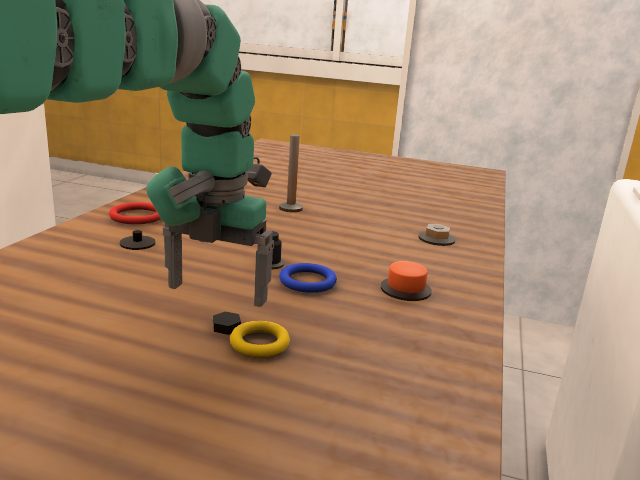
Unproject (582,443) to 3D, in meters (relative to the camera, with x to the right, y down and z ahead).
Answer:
(0.590, 0.457, 1.302)

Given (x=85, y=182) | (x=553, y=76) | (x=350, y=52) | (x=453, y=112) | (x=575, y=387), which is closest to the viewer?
(x=575, y=387)

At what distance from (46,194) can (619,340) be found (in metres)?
2.31

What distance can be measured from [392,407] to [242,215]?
0.27 meters

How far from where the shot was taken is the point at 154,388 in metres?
0.63

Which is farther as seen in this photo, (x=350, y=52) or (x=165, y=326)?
(x=350, y=52)

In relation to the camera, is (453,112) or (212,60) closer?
(212,60)

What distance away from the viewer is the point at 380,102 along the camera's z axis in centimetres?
343.7

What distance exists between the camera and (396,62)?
331.3 cm

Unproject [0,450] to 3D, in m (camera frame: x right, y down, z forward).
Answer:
(-0.292, 0.192, 0.529)

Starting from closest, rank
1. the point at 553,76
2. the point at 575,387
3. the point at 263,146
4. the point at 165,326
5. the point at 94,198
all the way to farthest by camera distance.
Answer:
the point at 165,326
the point at 575,387
the point at 263,146
the point at 553,76
the point at 94,198

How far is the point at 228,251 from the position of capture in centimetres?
100.9

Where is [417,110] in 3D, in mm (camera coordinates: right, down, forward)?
(389, -516, 2310)

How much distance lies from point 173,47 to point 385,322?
0.48 meters

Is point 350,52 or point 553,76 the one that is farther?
point 350,52

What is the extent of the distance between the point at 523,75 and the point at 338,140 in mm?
1568

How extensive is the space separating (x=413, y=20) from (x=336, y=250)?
4.787 feet

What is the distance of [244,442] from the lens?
0.56 m

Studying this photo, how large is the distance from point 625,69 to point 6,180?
2381 millimetres

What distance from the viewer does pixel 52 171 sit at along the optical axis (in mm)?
4218

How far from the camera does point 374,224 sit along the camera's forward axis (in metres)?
1.20

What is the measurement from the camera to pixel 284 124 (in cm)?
365.7

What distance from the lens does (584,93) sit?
6.944 ft
